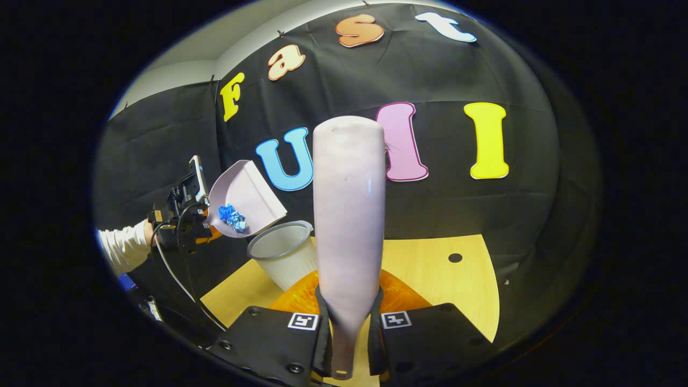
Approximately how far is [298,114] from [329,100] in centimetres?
13.1

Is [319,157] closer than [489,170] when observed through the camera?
Yes

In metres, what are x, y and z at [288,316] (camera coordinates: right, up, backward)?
(-0.028, -0.067, -0.063)

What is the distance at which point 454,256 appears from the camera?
0.45 meters

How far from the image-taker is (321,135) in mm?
80

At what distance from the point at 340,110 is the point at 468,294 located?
726 millimetres

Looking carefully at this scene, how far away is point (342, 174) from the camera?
0.255 feet

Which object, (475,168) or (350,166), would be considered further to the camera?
(475,168)

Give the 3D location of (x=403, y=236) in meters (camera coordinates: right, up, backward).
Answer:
(0.224, -0.168, -0.619)

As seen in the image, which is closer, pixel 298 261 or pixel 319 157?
pixel 319 157

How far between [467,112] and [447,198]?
12.74 inches

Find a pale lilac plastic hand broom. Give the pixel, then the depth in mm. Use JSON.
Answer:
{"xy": [349, 215], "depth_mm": 79}

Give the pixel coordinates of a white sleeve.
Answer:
[122, 248]

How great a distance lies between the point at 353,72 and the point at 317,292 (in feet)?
2.09

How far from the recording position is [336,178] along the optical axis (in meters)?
0.08

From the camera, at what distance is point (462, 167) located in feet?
1.43

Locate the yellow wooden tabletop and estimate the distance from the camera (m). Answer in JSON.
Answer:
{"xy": [446, 279], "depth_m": 0.376}

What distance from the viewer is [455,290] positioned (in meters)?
0.32

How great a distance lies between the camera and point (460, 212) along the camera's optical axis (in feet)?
1.63

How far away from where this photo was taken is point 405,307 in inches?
2.94
